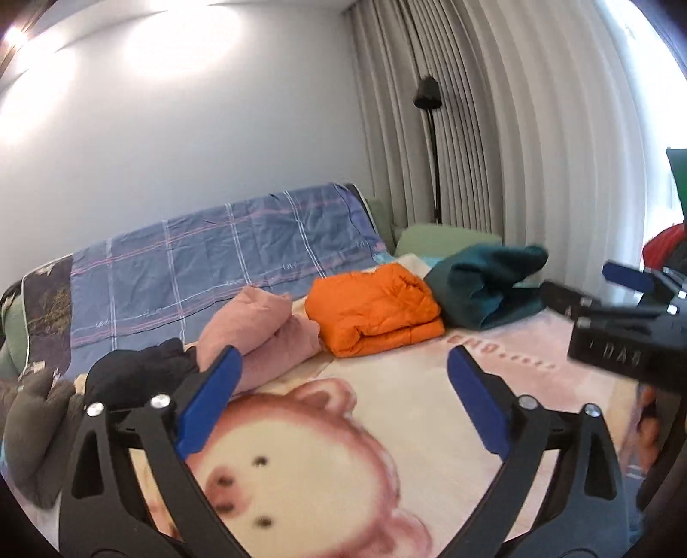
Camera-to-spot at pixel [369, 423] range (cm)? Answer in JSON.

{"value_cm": 29.8}

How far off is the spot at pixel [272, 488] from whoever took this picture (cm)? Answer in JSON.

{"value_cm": 21.0}

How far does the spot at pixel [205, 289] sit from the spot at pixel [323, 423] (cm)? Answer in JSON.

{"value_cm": 83.8}

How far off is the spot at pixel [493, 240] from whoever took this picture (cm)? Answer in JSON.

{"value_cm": 95.8}

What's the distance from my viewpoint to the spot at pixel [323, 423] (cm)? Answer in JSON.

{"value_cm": 30.6}

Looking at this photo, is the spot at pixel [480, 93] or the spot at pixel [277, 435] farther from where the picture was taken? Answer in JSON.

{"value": "spot at pixel [480, 93]"}

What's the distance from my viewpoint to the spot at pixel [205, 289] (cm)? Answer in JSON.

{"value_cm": 94.2}

